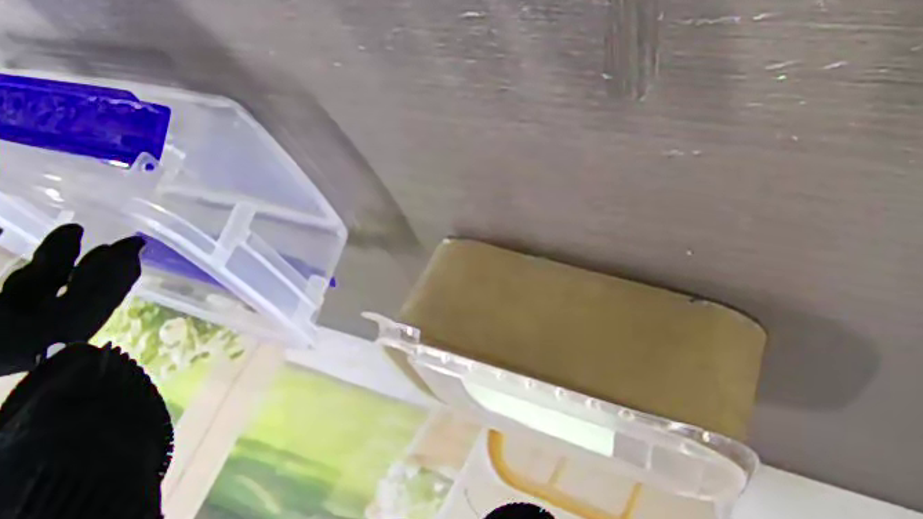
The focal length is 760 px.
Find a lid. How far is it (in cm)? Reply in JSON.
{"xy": [673, 453], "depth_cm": 29.6}
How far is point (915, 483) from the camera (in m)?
0.370
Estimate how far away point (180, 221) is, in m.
0.294
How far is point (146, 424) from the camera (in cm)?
8.3
